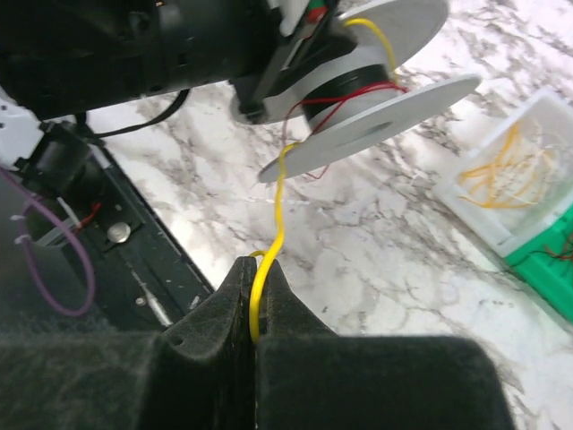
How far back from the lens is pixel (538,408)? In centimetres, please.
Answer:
~45.4 centimetres
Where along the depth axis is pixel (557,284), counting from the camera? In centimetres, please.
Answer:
~45.2 centimetres
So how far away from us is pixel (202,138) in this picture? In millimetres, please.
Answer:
~573 millimetres
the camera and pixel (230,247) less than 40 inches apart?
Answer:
yes
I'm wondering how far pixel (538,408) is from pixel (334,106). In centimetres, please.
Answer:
~43.0 centimetres
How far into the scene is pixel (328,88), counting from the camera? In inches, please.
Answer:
~11.7 inches
